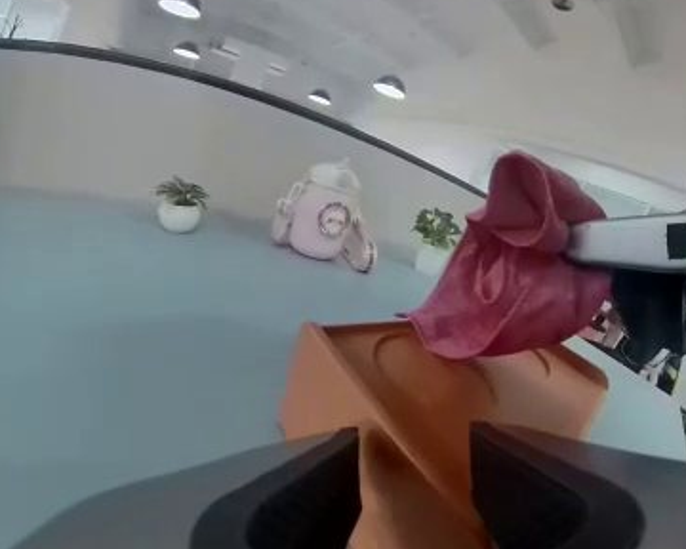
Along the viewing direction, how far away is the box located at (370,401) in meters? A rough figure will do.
I'd say 0.1 metres.
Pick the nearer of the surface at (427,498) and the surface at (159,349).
It's the surface at (427,498).
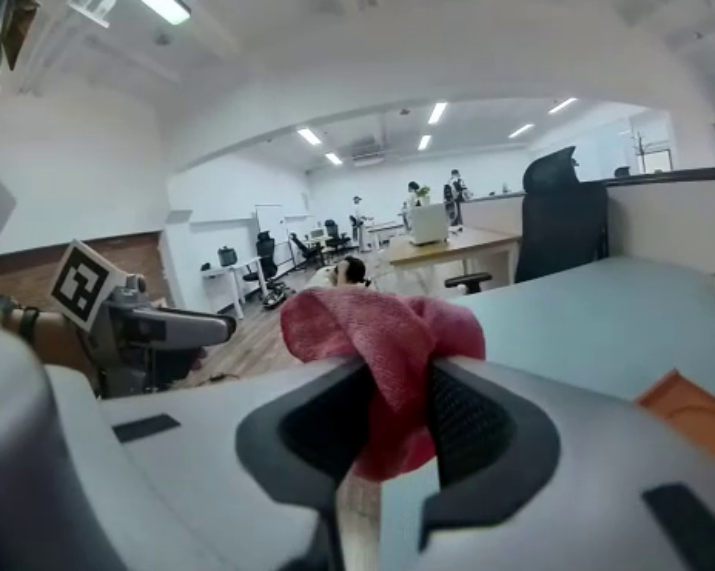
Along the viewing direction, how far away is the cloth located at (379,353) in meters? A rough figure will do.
I'd say 0.1 metres.
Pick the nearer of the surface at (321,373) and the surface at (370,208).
It's the surface at (321,373).
